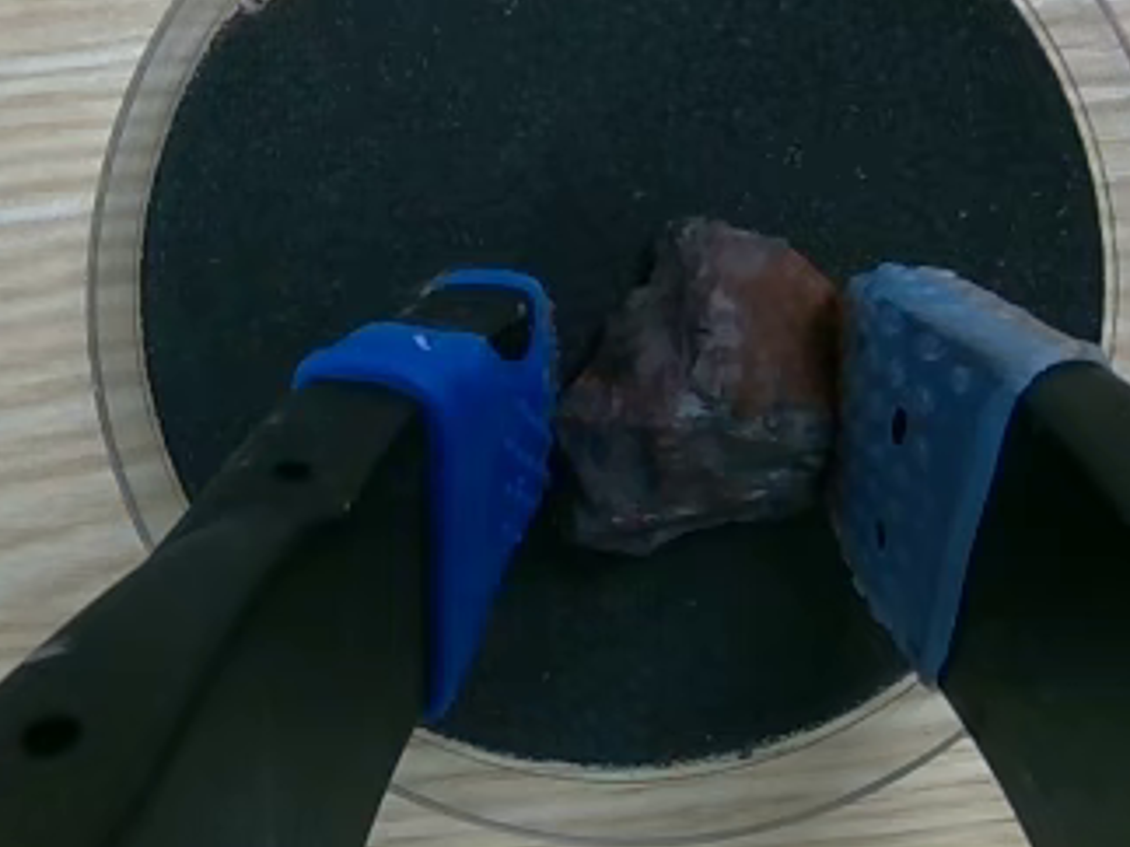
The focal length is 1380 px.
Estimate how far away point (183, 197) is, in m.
0.122
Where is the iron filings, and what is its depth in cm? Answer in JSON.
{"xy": [592, 96], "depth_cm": 12.2}
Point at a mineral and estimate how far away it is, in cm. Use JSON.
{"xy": [694, 428], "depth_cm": 13.5}
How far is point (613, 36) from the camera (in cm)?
12.2
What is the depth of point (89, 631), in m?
0.084
